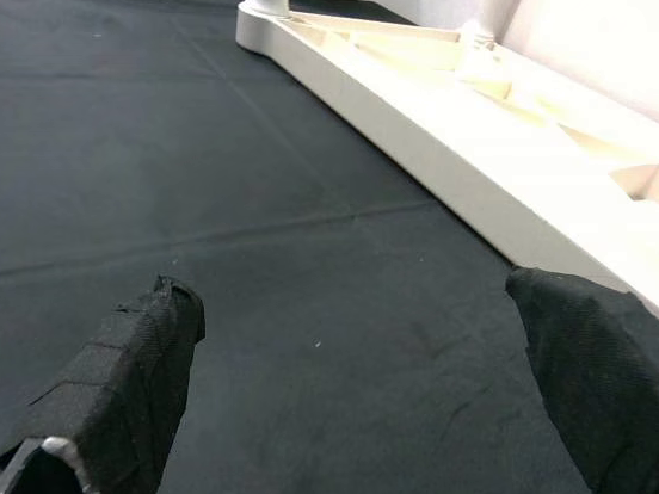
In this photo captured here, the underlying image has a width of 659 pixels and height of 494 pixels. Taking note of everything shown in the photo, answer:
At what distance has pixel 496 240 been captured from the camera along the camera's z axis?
1.010ft

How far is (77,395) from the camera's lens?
6.2 centimetres

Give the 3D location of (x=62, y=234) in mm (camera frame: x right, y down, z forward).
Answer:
(-123, -6, 222)

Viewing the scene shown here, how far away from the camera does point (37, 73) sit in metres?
0.339

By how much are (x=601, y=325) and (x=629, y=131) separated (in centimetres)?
56.9

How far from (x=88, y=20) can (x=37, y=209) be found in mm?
301

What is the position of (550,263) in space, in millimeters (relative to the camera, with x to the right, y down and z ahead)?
(128, 9, 281)

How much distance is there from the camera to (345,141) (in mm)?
383

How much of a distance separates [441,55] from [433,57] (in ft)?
0.046

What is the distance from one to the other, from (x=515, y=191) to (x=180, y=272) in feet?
0.698

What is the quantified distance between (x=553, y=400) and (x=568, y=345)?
1.2cm

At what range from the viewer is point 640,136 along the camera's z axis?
534 millimetres

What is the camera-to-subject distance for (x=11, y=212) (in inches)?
8.80

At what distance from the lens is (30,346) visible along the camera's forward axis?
17.5 cm

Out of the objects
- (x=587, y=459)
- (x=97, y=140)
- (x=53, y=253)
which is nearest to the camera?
(x=587, y=459)

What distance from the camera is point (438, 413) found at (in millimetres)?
199

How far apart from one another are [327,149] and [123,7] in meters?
0.306

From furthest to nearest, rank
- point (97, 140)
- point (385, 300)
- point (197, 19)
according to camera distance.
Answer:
1. point (197, 19)
2. point (97, 140)
3. point (385, 300)

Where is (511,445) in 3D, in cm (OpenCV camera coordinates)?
(7.3, 8.0, 19.5)

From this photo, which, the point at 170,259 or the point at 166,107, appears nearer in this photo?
the point at 170,259

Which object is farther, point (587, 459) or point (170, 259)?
point (170, 259)

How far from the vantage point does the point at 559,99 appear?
59.5 centimetres

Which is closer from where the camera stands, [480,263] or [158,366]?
[158,366]
